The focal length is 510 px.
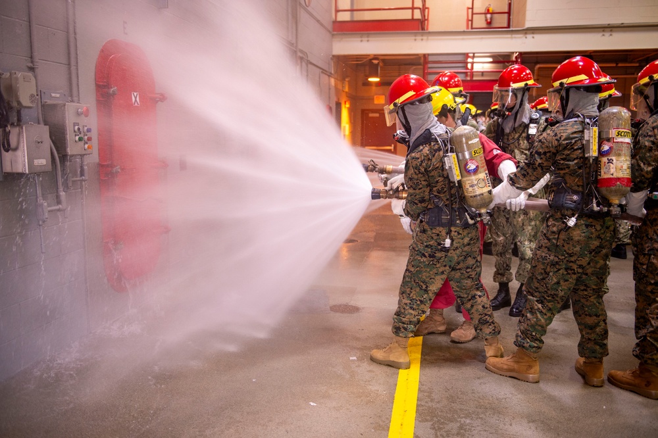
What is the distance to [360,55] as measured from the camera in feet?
46.8

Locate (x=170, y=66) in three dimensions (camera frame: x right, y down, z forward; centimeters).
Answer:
(-171, -165, 550)

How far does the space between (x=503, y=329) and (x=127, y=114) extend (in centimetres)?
406

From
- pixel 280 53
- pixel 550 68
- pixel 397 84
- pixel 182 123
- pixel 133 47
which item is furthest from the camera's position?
pixel 550 68

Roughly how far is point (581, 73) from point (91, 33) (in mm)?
3894

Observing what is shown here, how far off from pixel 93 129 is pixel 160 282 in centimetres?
185

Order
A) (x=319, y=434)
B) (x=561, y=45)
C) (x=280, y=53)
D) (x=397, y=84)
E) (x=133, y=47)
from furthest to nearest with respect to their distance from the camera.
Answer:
(x=561, y=45)
(x=280, y=53)
(x=133, y=47)
(x=397, y=84)
(x=319, y=434)

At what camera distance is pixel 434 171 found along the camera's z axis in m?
3.63

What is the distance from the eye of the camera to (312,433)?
10.1ft

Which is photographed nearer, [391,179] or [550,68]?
[391,179]

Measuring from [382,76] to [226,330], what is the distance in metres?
15.8

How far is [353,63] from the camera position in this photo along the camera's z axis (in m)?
16.6

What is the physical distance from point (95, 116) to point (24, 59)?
82 centimetres

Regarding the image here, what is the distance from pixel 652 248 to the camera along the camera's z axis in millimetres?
3416

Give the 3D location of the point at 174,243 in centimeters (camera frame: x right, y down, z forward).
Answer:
(-175, 28, 575)

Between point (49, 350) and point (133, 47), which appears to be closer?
point (49, 350)

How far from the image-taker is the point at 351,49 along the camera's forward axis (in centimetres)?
1292

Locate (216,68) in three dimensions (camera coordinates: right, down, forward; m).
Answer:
(-1.44, -1.94, 6.54)

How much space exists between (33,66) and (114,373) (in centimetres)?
234

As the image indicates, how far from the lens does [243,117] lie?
7.55 m

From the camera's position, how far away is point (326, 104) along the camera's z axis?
43.0ft

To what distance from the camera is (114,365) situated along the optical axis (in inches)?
155

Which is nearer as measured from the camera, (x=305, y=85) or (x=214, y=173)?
(x=214, y=173)
